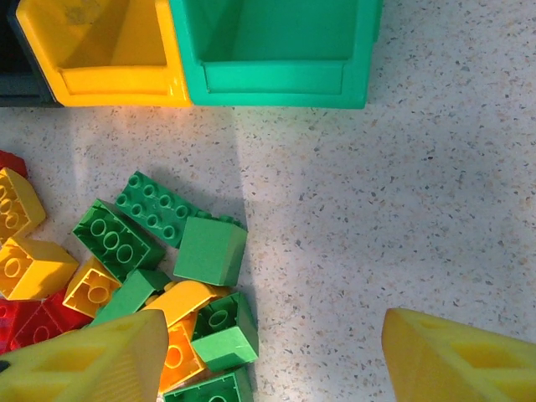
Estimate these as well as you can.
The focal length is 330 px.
Is the end effector positioned to the left of the red lego at pixel (10, 161)? (Y/N)

N

To put the red lego at pixel (10, 161) where the yellow bin at pixel (105, 52) is, should it go right or left in the photo?

right

From the yellow bin at pixel (105, 52), which vertical direction in the image leads to the square yellow brick at pixel (90, 288)? Say up or down.

down

